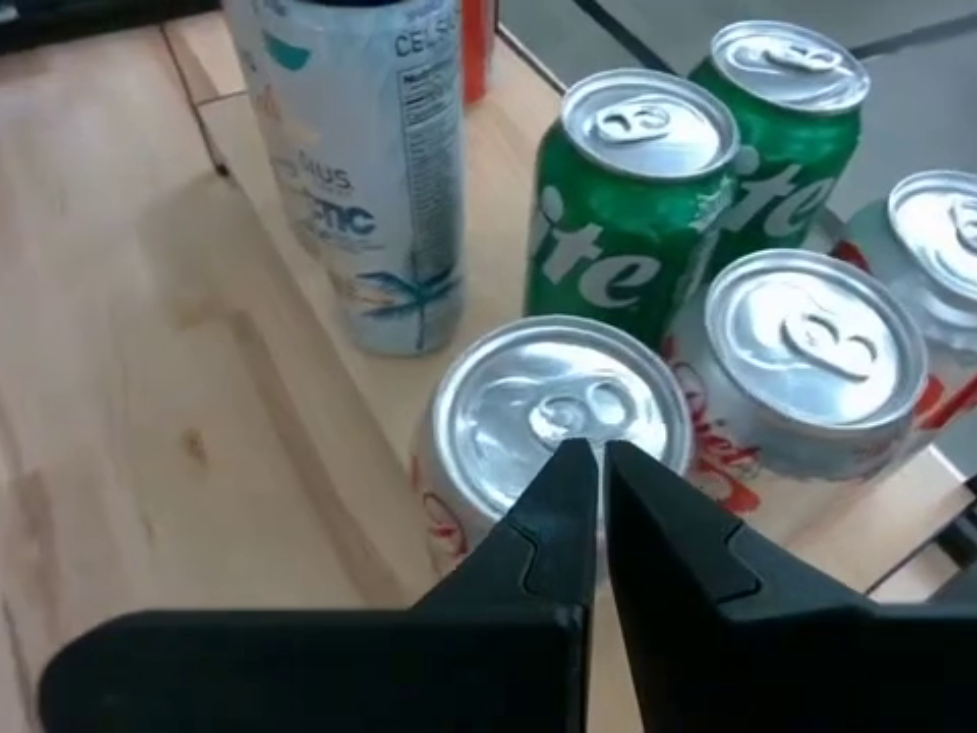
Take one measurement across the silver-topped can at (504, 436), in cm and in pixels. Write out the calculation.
Physical size ~ 5.7 cm
Edges: (412, 475), (666, 369)
Size in the image = sqrt((666 - 412)**2 + (475 - 369)**2) = 275 px
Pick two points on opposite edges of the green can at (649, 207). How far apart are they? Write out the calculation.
Physical size ~ 5.7 cm
Edges: (535, 178), (715, 225)
Size in the image = sqrt((715 - 535)**2 + (225 - 178)**2) = 186 px
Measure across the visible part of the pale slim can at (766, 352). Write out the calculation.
Physical size ~ 6.0 cm
Edges: (715, 280), (861, 484)
Size in the image = sqrt((861 - 715)**2 + (484 - 280)**2) = 251 px
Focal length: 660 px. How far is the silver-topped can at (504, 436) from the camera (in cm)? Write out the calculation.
Distance from the camera = focal length * physical size / size in the image = 660 * 5.7 / 275 = 13.7 cm
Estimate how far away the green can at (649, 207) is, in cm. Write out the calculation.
Distance from the camera = focal length * physical size / size in the image = 660 * 5.7 / 186 = 20.2 cm
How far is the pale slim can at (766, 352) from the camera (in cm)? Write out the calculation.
Distance from the camera = focal length * physical size / size in the image = 660 * 6.0 / 251 = 15.8 cm
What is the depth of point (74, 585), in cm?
26.8
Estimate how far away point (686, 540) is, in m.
0.07
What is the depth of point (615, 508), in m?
0.09
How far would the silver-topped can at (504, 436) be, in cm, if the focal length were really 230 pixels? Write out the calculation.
Distance from the camera = focal length * physical size / size in the image = 230 * 5.7 / 275 = 4.8 cm
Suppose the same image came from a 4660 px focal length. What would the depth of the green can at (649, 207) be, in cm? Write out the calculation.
Distance from the camera = focal length * physical size / size in the image = 4660 * 5.7 / 186 = 142.8 cm
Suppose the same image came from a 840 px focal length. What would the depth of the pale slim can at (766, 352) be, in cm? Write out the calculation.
Distance from the camera = focal length * physical size / size in the image = 840 * 6.0 / 251 = 20.1 cm
